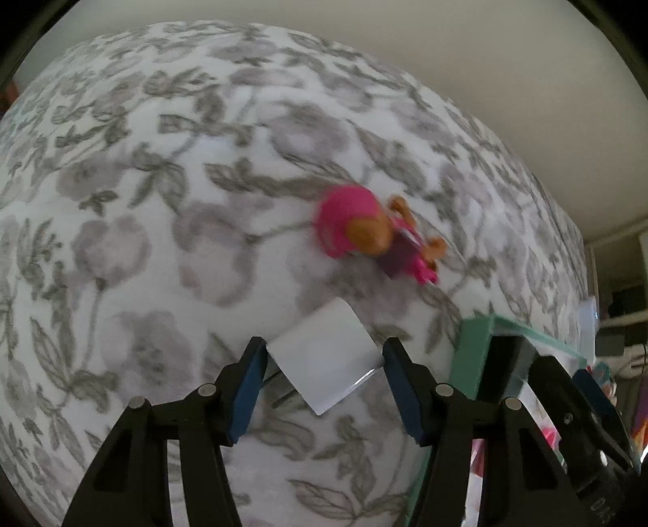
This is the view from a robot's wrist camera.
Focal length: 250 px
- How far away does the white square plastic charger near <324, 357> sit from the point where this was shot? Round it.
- 10 centimetres
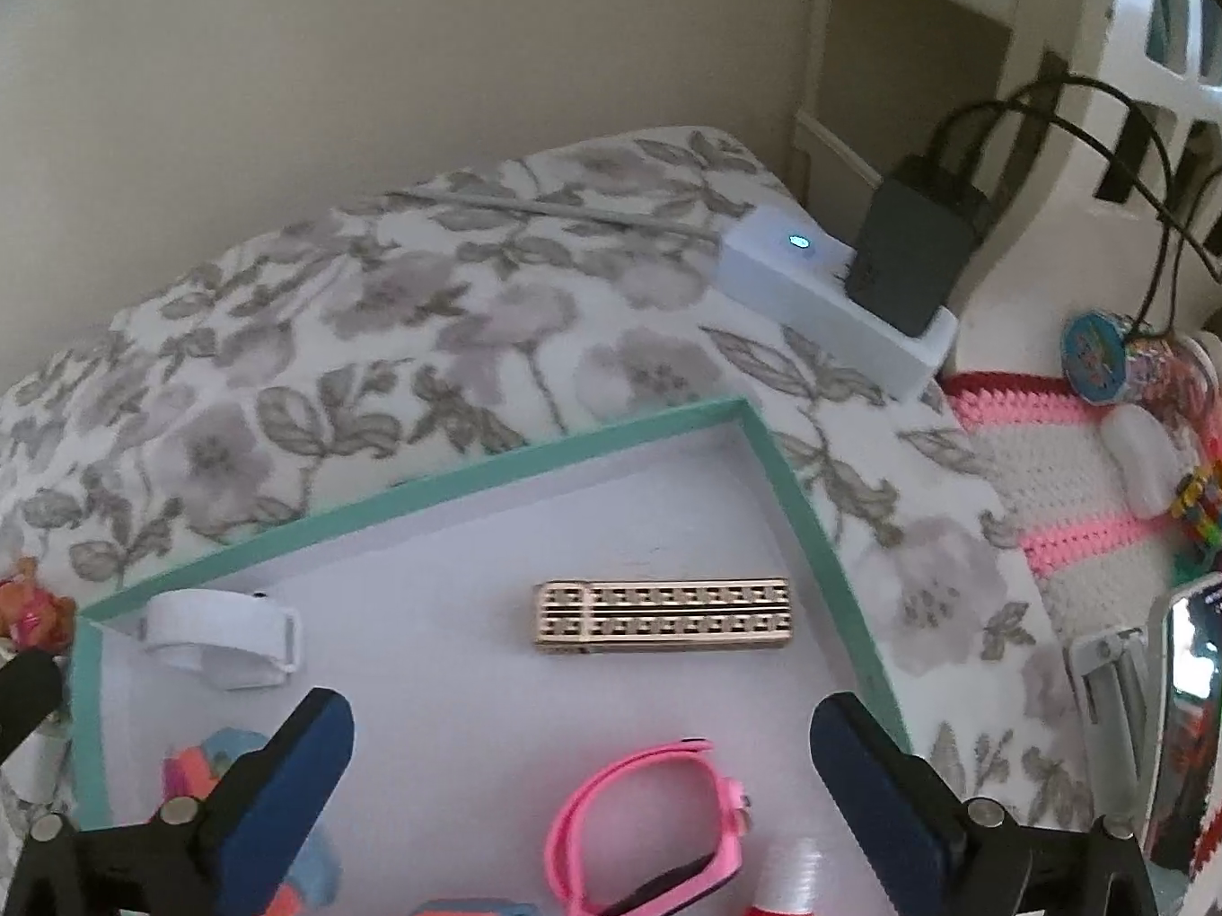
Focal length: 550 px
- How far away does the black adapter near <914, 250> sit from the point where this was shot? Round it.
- 16 centimetres
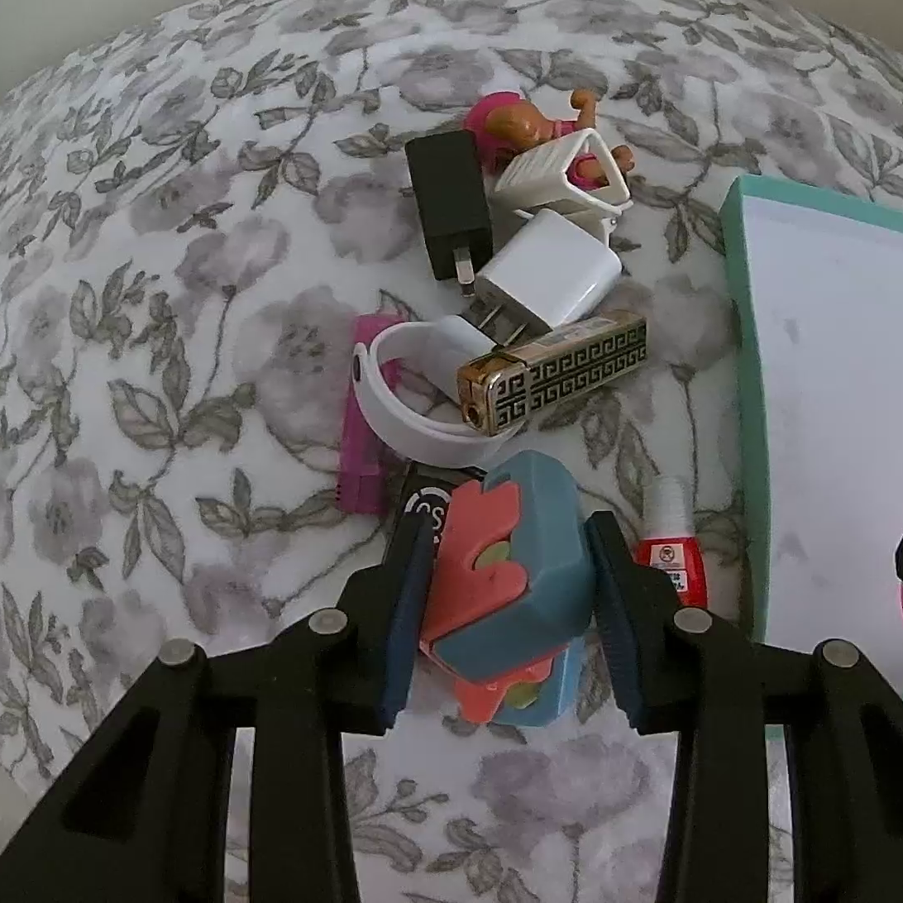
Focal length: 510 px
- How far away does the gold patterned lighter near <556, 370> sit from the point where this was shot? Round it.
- 16 centimetres
